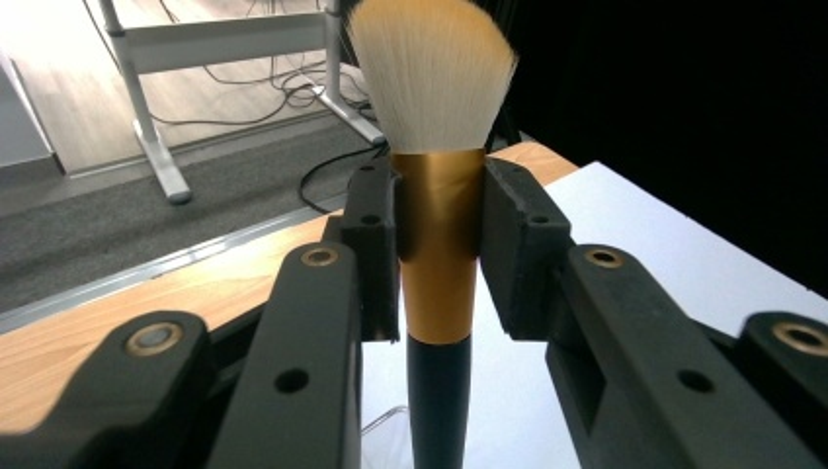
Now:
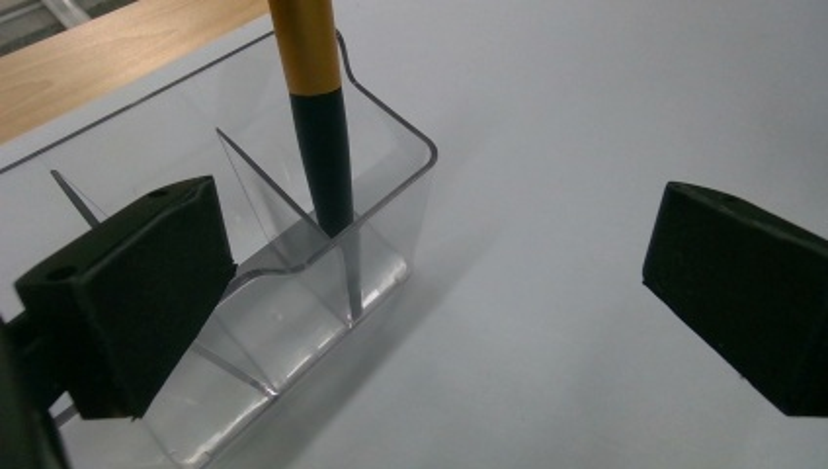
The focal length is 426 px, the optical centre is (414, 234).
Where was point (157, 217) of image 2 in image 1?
on the gripper
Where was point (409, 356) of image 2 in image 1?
out of view
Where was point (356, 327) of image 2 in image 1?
out of view
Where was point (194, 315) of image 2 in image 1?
on the gripper
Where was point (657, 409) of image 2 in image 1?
out of view
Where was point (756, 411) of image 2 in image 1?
out of view
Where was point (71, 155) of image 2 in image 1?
out of view
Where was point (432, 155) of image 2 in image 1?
out of view
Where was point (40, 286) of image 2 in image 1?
on the gripper
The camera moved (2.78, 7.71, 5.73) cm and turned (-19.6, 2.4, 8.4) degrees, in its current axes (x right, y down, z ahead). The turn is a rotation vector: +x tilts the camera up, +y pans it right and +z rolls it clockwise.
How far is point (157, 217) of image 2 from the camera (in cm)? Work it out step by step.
Match in image 1: it moves with the camera, so can't triangulate
Depth ~ 6.8 cm
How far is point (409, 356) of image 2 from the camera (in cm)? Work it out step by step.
Match in image 1: out of view, so can't triangulate
Depth ~ 18.6 cm
